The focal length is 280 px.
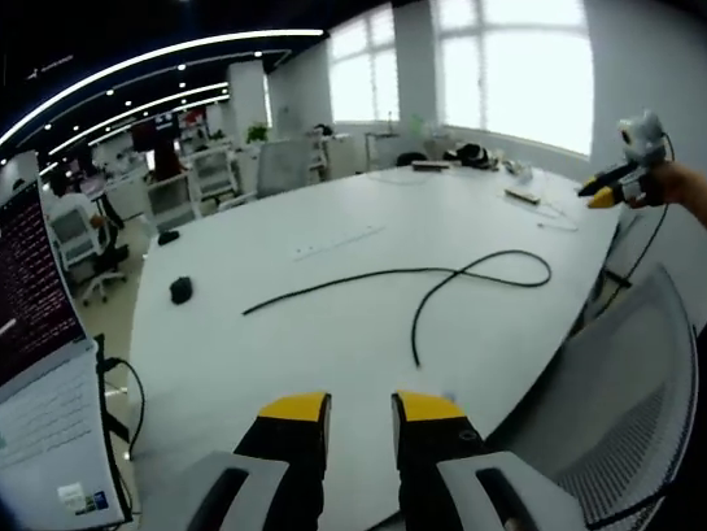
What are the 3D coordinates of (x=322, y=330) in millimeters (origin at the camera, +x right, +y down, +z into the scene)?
(-55, 113, 471)

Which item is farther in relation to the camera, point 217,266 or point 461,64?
point 461,64

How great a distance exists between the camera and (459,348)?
0.412 metres

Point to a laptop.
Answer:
(18, 308)

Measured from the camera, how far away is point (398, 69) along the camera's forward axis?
253.9cm

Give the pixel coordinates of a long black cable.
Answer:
(382, 273)

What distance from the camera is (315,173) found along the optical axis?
3475 millimetres

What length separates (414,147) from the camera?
1.730 metres

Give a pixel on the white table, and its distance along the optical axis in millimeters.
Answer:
[265,344], 447 millimeters

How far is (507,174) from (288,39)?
437.8cm

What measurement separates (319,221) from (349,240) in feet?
0.598

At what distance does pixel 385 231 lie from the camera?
2.601ft

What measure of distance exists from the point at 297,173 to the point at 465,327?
4.483 feet

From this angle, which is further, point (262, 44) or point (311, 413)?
point (262, 44)

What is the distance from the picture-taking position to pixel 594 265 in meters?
0.568

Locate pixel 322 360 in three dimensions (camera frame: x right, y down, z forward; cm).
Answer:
(-5.0, 14.9, 41.6)

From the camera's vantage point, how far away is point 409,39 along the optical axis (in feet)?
7.270

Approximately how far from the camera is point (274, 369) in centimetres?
40.1

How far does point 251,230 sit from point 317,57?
4.240m

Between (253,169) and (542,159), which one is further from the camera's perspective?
(253,169)
